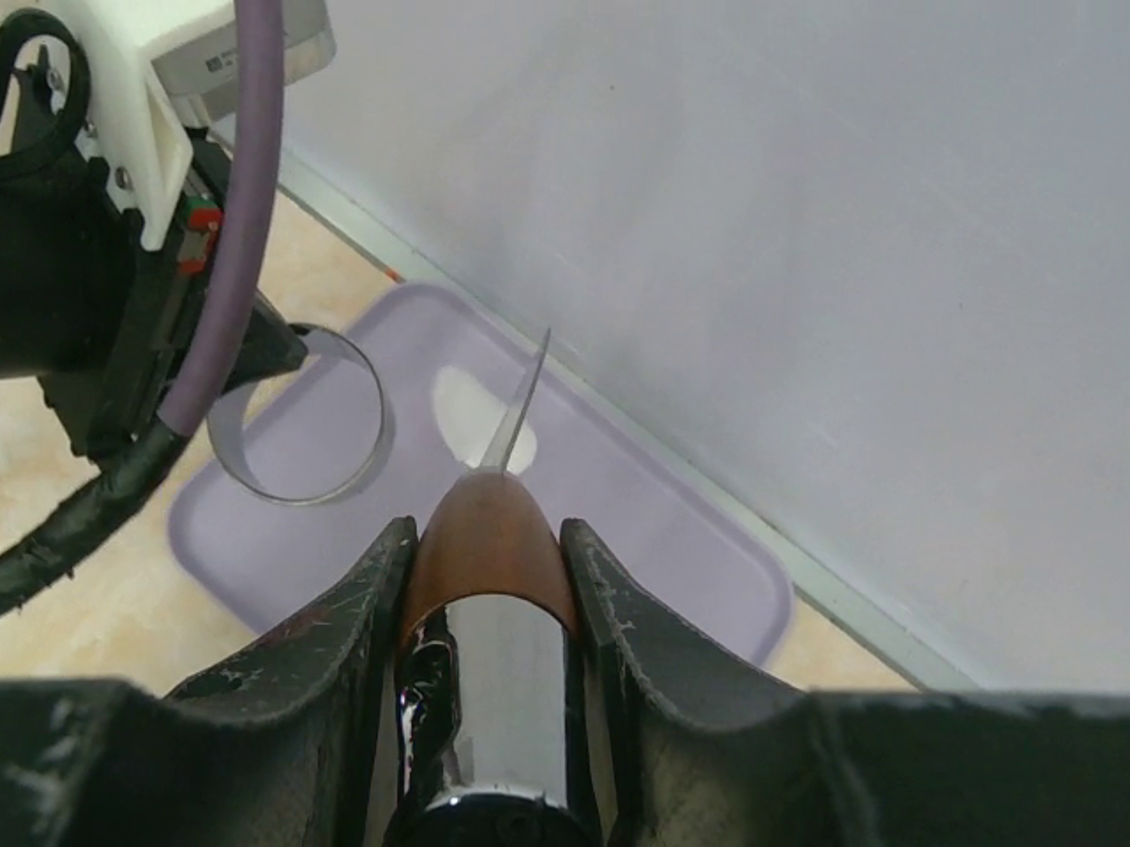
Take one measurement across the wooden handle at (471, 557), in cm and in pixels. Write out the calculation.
True size ≈ 2.3 cm
Endpoints: (414, 561), (558, 552)
Size in the image = sqrt((558 - 414)^2 + (561 - 552)^2) = 144 px
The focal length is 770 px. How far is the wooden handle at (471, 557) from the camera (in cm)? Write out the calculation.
Depth = focal length * true size / size in the image = 770 * 2.3 / 144 = 12.3 cm
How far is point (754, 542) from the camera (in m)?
0.45
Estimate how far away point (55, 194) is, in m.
0.19
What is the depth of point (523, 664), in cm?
9.3
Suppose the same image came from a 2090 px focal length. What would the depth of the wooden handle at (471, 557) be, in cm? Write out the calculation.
Depth = focal length * true size / size in the image = 2090 * 2.3 / 144 = 33.4 cm
